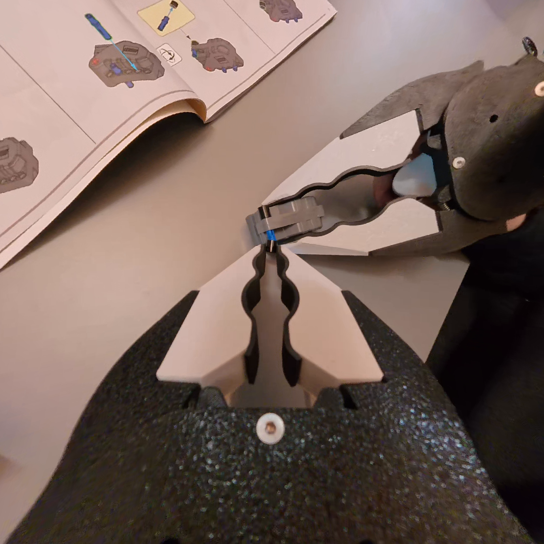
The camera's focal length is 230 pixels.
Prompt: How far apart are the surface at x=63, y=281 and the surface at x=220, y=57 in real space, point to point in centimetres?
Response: 21.1 cm

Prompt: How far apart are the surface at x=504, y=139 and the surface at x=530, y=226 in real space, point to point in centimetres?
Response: 15.3 cm

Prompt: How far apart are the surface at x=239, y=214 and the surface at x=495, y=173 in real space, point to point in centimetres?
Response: 15.6 cm

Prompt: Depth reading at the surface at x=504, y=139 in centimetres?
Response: 11.6 cm

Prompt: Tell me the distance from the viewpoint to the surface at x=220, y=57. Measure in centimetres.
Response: 19.1 cm

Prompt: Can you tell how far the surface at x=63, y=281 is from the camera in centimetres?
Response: 14.4 cm

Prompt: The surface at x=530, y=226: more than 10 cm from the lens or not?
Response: Yes

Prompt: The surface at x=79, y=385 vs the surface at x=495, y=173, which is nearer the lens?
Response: The surface at x=495, y=173

